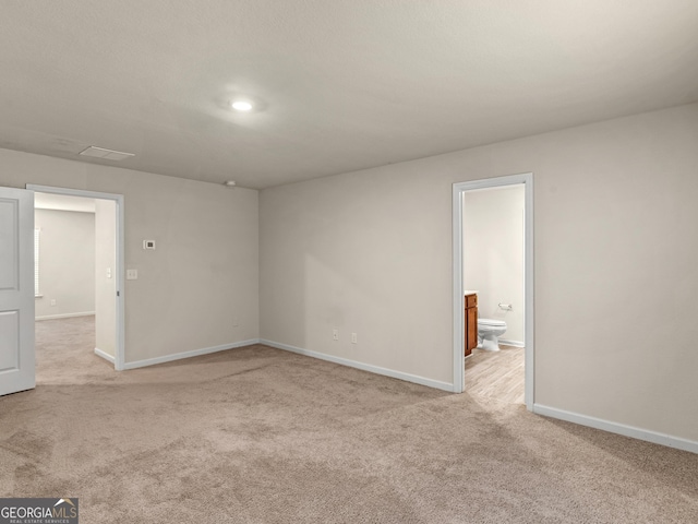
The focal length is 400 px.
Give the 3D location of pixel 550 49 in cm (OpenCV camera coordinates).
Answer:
(102, -108, 203)

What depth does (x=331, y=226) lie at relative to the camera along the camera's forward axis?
16.7 ft

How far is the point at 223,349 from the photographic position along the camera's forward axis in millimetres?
5684

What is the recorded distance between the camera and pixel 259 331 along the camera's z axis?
6164 mm

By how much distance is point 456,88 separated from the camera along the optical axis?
8.16 feet

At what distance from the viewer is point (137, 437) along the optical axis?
9.69ft

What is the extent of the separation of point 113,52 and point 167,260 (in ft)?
11.4

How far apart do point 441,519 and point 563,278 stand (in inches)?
83.9

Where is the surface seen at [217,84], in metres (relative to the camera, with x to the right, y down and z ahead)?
(-0.79, -1.06, 2.39)

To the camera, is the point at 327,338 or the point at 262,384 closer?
the point at 262,384

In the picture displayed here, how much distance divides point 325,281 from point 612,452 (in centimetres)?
340

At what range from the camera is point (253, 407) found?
139 inches

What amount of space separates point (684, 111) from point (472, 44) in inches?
74.2

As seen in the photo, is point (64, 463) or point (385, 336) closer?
point (64, 463)

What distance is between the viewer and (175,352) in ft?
17.1

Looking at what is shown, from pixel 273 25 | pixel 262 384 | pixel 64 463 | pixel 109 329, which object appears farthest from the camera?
pixel 109 329

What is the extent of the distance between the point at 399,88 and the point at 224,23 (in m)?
1.12

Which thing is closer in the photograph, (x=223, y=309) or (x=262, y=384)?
(x=262, y=384)

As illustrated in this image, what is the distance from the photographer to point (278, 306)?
19.1 ft

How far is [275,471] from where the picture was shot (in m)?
2.49

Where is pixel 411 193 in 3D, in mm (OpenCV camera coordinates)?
(670, -729, 4270)

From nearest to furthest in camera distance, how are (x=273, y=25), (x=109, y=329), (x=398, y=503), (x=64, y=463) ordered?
(x=273, y=25), (x=398, y=503), (x=64, y=463), (x=109, y=329)

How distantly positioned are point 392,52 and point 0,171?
13.0ft
